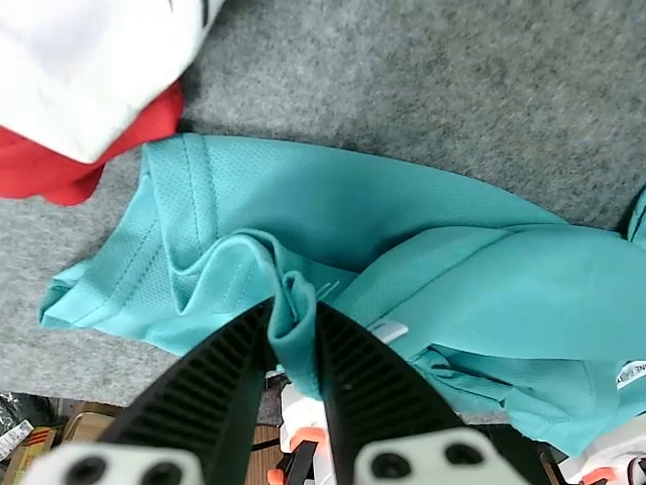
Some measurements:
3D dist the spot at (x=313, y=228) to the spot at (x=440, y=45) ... 8 centimeters
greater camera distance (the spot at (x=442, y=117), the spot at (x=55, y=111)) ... the spot at (x=442, y=117)
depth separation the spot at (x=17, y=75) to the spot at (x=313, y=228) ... 8 centimeters
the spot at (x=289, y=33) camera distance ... 14 centimeters
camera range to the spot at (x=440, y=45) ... 15 centimeters
